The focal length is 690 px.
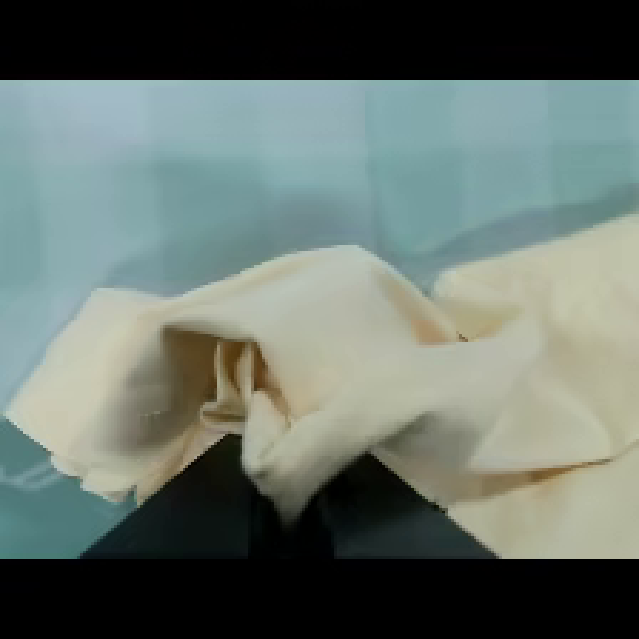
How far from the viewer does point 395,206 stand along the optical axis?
0.839 feet

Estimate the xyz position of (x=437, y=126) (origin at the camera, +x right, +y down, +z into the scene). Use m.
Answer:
(0.053, -0.077, 0.259)

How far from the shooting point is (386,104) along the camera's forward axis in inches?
9.98

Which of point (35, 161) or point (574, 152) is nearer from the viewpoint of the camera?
point (35, 161)

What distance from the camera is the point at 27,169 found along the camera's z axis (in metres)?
0.223

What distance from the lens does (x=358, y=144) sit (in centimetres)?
25.1

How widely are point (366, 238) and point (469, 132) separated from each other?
0.059 m

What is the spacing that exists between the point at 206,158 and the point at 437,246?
9.2 cm

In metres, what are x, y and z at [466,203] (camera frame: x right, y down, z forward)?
(0.065, -0.049, 0.263)

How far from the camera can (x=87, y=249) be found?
0.229 metres

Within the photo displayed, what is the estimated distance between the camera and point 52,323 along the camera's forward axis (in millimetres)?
226

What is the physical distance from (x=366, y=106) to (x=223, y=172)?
0.059 meters

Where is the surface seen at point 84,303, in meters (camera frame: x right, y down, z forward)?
(-0.071, -0.009, 0.227)

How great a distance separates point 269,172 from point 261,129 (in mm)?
15

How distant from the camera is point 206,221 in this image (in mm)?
239

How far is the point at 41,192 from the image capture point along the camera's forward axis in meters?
0.225

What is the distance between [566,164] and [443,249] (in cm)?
6.4

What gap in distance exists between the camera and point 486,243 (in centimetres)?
26.6
